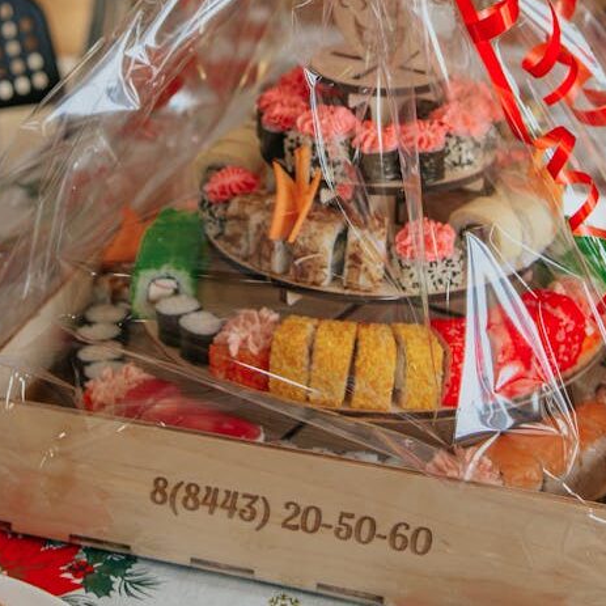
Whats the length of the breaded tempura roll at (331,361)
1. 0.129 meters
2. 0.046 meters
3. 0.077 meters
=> 2
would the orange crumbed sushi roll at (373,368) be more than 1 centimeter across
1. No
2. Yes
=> 2
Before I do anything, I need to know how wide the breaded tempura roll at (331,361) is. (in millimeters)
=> 21 millimeters
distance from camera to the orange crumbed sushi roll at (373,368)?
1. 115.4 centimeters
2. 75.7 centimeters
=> 1
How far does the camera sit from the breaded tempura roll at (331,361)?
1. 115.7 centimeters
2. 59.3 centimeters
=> 1
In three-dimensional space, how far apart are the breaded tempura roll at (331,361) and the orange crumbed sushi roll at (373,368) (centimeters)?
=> 2.3 centimeters
